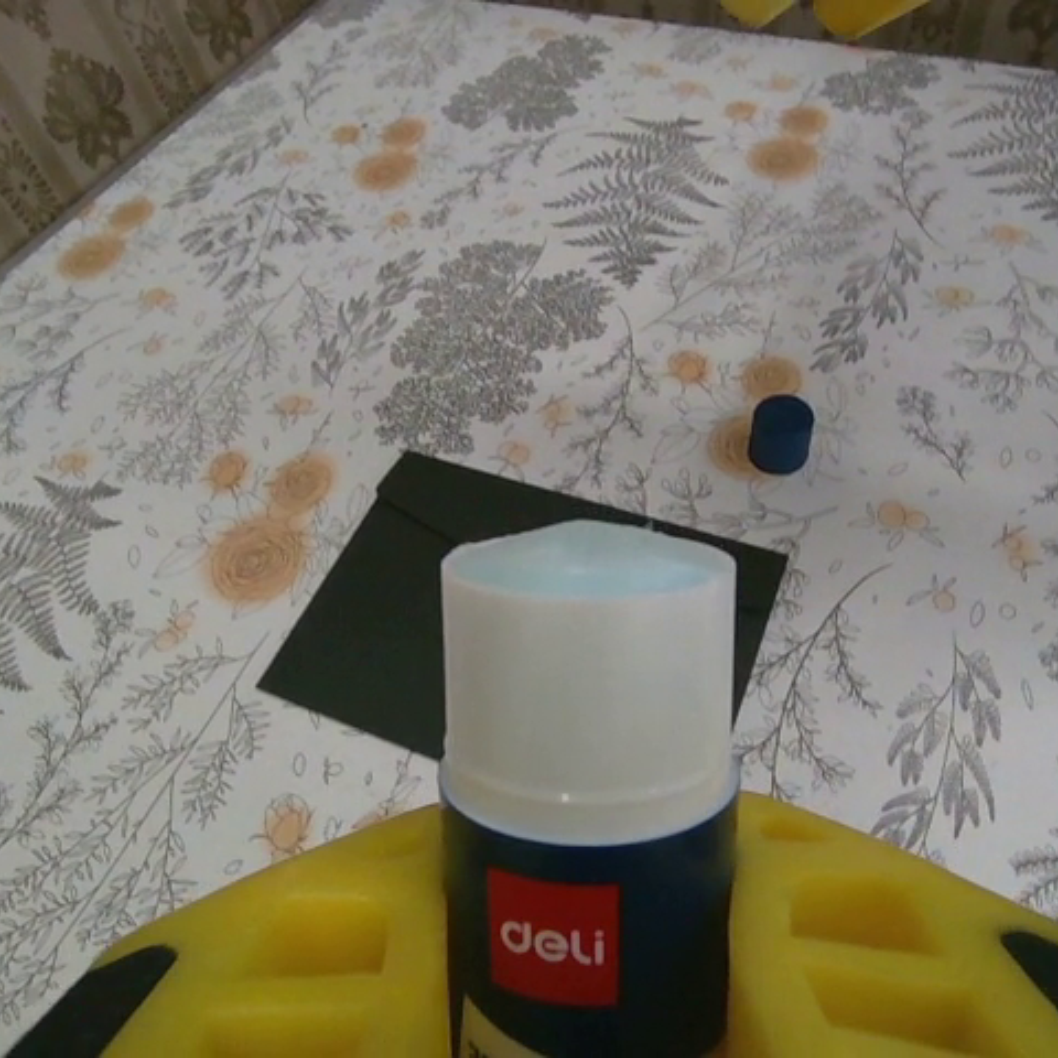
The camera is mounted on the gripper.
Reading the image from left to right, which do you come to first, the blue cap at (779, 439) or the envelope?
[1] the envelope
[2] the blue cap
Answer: [1]
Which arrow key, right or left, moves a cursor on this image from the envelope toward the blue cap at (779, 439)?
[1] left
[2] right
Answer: [2]
